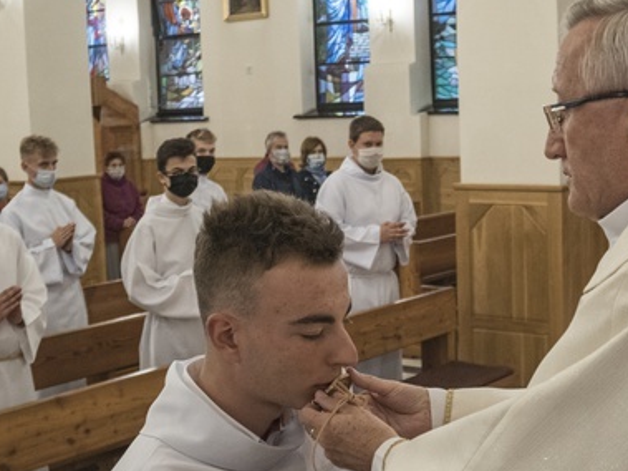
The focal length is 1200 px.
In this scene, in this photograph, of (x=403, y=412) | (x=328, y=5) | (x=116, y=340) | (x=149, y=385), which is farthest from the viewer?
(x=328, y=5)

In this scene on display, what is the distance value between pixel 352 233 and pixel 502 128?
119 cm

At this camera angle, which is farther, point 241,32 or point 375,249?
point 241,32

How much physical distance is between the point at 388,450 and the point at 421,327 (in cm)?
530

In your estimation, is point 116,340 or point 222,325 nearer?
point 222,325

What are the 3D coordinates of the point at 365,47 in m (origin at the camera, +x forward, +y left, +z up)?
(15.75, -0.67, 2.46)

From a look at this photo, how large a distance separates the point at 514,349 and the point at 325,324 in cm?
589

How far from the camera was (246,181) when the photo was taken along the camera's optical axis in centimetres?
1638

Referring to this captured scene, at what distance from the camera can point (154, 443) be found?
197cm

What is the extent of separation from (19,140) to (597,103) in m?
9.28

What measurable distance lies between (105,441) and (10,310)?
782 mm

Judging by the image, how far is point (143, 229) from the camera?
21.2 ft

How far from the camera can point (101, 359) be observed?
21.4ft

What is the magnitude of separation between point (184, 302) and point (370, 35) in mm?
9357

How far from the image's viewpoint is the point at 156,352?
643 centimetres

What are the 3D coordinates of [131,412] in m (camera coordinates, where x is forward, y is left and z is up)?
(4.94, 0.74, -0.72)

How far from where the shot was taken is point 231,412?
6.61ft

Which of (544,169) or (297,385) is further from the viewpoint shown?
(544,169)

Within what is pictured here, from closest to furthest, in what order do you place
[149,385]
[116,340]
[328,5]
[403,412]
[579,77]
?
1. [579,77]
2. [403,412]
3. [149,385]
4. [116,340]
5. [328,5]

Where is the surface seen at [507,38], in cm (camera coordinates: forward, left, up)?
(765, -124, 126)

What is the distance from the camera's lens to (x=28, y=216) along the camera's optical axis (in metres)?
8.03

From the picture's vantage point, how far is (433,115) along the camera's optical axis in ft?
48.3

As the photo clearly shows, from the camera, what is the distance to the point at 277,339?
199cm
